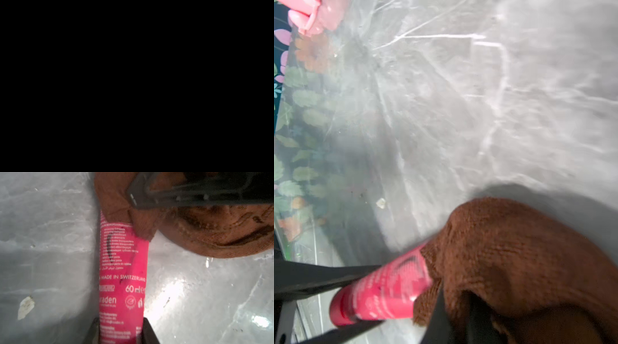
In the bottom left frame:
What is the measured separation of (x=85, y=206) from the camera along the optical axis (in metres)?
0.106

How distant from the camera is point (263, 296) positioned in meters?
0.146

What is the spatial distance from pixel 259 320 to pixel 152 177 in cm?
15.0

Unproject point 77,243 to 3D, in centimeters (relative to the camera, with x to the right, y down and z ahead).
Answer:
(-4.5, -1.0, 10.1)

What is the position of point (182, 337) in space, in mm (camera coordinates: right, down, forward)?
(34, 57, 117)

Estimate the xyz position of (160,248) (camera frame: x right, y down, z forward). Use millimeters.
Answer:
(19, -8, 121)

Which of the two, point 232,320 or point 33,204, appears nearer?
point 33,204

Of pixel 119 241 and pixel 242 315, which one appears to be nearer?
pixel 119 241

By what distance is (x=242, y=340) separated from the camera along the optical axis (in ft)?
0.436

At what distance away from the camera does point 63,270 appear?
96 mm

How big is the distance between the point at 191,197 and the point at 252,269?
0.110 metres

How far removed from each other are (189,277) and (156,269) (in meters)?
0.031

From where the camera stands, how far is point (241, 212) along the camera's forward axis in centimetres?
12.3

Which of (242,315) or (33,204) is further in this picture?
(242,315)

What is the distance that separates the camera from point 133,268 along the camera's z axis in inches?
3.67

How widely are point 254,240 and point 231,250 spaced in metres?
0.021

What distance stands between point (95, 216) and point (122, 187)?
3.1cm

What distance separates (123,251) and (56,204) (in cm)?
6.3

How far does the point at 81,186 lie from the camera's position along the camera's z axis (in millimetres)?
107

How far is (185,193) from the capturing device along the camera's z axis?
0.273 ft

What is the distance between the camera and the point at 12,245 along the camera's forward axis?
0.088 meters
